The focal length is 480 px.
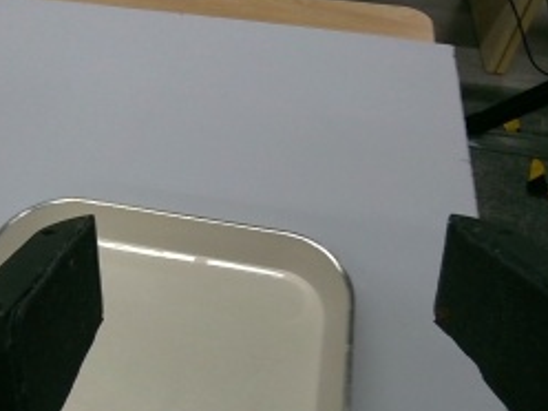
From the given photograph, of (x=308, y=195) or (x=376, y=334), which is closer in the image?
(x=376, y=334)

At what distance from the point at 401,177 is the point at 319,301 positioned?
0.093m

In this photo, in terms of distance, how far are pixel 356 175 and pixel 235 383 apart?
0.129 m

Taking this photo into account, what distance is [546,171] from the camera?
1198mm

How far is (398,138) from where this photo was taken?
28.1 cm

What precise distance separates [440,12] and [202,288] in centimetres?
176.1

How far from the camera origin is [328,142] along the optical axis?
27.4 centimetres

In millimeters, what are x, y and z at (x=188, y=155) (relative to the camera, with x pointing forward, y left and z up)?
(259, 47, 27)

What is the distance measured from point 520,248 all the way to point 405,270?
13.5cm

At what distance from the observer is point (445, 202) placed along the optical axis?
0.249 metres

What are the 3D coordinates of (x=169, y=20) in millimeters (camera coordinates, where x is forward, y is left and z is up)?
(356, 79, 138)

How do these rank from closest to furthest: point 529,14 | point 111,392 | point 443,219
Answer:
point 111,392 < point 443,219 < point 529,14

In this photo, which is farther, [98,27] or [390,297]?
[98,27]

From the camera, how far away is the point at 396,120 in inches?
11.46

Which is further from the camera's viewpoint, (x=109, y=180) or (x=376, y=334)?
(x=109, y=180)

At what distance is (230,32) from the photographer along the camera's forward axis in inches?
13.77

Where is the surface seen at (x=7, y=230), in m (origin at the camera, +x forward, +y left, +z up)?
(0.192, 0.112, -0.011)

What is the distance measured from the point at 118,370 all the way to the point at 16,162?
137mm

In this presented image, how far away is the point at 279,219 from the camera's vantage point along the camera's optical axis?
0.764 ft

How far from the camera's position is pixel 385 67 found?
32.8 centimetres

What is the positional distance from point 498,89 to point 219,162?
1.355 m

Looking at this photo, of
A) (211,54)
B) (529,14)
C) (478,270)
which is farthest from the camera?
(529,14)

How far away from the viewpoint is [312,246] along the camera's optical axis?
0.658 feet
